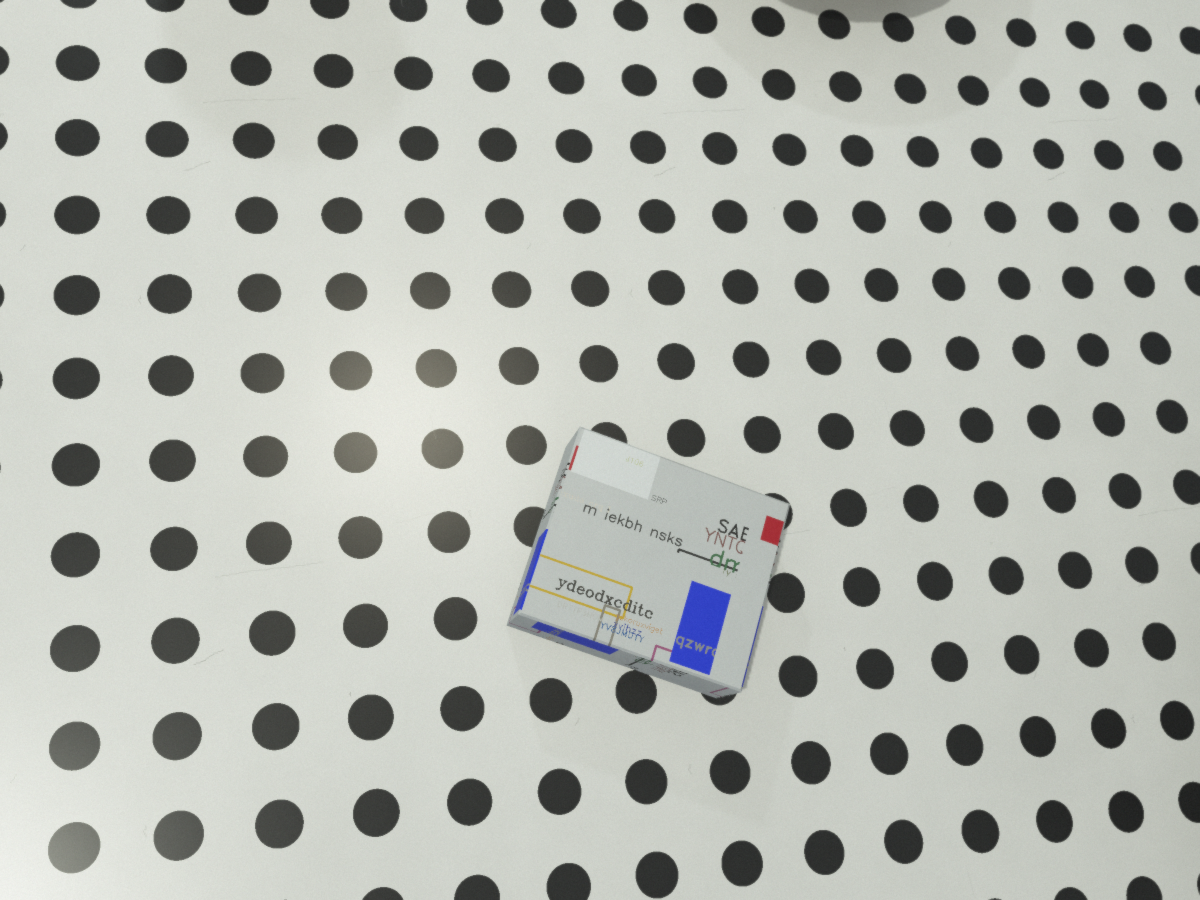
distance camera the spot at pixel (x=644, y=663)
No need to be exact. 42 cm.
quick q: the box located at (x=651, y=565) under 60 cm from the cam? Yes.
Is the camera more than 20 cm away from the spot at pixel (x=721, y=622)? Yes.
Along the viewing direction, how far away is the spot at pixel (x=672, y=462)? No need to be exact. 44 cm.
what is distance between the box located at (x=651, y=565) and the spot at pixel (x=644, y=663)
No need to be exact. 3 cm.
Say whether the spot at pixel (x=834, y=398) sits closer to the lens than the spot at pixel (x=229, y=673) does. No.
